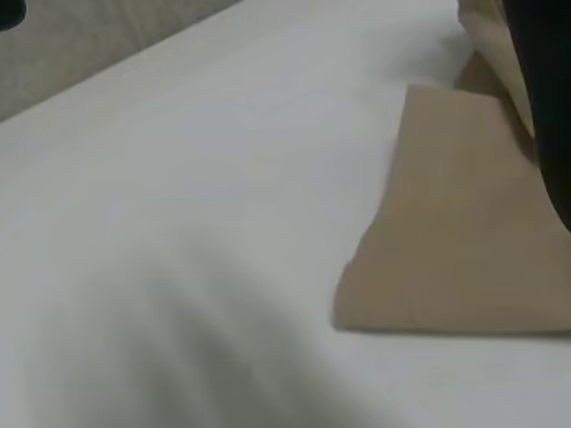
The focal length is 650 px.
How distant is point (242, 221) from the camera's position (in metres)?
0.333

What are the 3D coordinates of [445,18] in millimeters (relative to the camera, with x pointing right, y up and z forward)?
(116, 142, 467)

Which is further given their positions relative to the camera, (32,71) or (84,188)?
(32,71)

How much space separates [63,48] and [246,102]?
0.307m

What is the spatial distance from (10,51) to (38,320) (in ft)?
1.391

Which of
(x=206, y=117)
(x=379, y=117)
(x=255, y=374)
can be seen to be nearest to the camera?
(x=255, y=374)

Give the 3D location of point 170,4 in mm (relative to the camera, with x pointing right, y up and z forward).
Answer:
(-130, 237, 706)

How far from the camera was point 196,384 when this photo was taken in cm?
25.9

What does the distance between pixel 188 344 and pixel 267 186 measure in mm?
109

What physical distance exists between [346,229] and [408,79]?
0.147 m

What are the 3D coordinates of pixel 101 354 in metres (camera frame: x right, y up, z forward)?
(-0.081, -0.061, 0.283)

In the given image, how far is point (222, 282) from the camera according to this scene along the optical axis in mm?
299

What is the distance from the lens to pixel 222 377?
258 millimetres

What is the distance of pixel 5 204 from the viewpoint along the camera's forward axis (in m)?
0.435

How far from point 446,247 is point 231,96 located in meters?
0.245

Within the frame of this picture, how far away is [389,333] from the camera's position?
261 millimetres

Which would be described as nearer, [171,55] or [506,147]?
[506,147]

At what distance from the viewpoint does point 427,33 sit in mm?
456

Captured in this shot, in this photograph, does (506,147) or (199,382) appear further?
(506,147)

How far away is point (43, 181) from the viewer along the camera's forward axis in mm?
453

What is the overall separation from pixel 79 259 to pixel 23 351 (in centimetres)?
6.6

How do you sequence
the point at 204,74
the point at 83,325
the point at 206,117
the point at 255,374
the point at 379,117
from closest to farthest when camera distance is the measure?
1. the point at 255,374
2. the point at 83,325
3. the point at 379,117
4. the point at 206,117
5. the point at 204,74

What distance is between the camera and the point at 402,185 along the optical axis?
31.5cm
